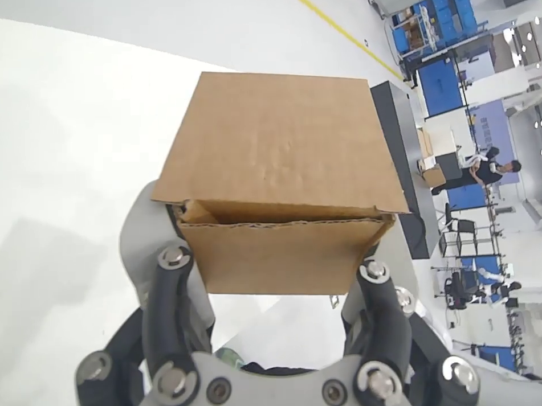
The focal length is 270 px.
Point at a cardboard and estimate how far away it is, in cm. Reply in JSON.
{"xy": [278, 176], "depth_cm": 9.3}
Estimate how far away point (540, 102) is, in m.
5.768
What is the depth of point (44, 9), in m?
0.945
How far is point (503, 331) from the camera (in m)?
5.313
